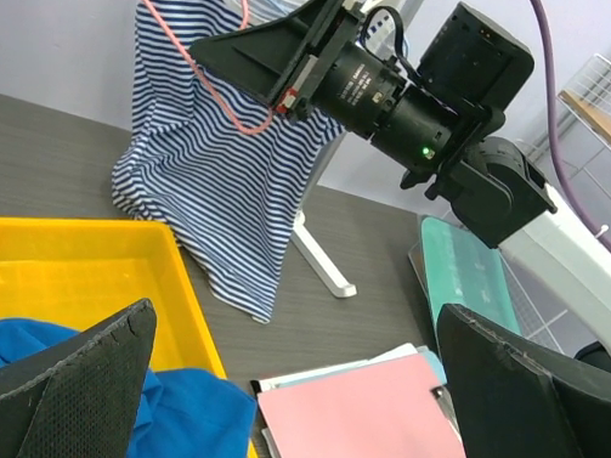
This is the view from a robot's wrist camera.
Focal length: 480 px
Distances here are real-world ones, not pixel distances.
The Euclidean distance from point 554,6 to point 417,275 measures 21.9 inches.
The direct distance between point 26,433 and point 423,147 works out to 12.9 inches.
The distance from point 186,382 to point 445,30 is 15.8 inches.
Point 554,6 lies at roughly 34.5 inches from the camera.
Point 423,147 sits 14.2 inches from the camera.
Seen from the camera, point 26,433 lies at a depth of 3.0 inches.
